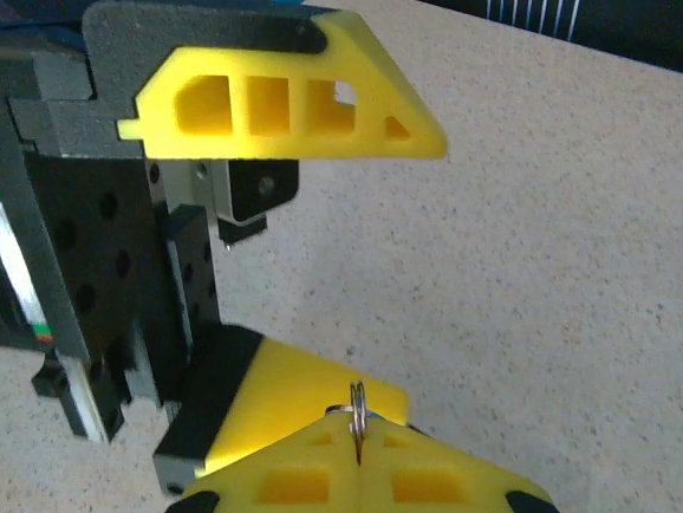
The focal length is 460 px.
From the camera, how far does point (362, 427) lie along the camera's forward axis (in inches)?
3.25

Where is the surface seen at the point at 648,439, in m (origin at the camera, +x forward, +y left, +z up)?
(0.268, -0.185, -0.110)

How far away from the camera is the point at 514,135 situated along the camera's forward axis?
0.442 m

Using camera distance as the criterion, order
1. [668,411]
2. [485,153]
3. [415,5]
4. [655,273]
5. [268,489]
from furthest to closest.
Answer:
[415,5]
[485,153]
[655,273]
[668,411]
[268,489]

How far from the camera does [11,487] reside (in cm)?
33.7

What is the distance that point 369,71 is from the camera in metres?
0.088

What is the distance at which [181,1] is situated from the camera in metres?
0.081

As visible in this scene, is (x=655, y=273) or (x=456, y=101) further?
(x=456, y=101)

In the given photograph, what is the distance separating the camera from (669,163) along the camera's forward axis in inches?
15.13

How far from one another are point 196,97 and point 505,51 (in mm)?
524

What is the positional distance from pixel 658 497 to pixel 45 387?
30.5cm

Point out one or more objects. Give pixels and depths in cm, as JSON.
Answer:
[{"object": "key", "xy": [356, 409], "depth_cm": 8.7}]

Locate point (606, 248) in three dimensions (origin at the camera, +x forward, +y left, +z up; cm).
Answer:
(34.9, -20.5, 0.6)

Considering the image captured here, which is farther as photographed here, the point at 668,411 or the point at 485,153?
the point at 485,153

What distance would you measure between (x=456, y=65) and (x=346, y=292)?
1.031ft

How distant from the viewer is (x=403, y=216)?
410 millimetres

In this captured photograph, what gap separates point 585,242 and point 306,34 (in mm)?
339

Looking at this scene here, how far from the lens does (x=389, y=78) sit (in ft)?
0.295
